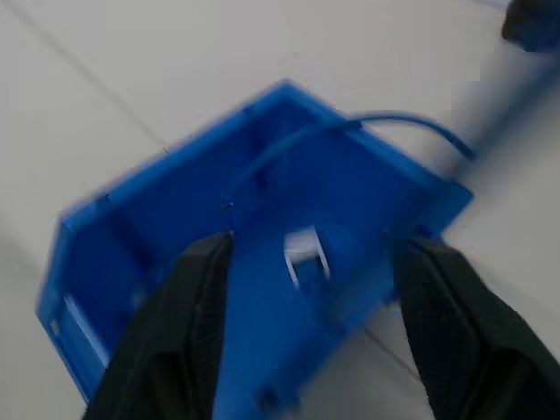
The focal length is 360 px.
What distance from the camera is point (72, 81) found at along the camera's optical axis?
1.196 feet

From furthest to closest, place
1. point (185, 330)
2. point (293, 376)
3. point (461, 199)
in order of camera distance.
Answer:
point (461, 199) → point (293, 376) → point (185, 330)

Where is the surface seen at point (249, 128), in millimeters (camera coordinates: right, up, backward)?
(-17, 46, -202)

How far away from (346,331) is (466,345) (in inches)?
2.97

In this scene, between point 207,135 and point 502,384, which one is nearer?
point 502,384

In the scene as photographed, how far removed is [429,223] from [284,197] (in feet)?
0.360

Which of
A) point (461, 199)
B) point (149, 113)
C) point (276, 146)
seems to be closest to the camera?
point (461, 199)

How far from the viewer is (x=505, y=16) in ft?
1.261

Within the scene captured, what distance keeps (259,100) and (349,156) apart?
61mm

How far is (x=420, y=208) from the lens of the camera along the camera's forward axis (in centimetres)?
17.0

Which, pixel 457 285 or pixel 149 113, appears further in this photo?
pixel 149 113

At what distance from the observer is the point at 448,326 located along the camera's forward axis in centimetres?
6.8

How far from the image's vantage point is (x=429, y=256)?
0.078 m

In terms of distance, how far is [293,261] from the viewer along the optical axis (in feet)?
0.709

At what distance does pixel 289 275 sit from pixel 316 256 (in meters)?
0.020

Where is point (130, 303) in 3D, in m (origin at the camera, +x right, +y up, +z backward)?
(-0.086, -0.054, -0.203)

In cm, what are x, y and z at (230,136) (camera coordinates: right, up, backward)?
(-2.7, 4.0, -19.6)

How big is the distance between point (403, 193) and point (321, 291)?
7.3cm

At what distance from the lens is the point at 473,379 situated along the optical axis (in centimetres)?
6.2

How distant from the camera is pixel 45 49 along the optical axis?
40.4 cm

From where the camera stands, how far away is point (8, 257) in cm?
24.1

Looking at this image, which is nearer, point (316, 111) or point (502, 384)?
point (502, 384)
